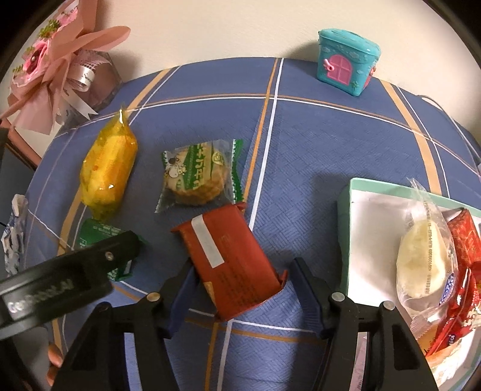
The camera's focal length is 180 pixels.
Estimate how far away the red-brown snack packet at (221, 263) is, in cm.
10.2
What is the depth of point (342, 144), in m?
0.151
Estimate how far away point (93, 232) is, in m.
0.114
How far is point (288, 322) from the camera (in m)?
0.104
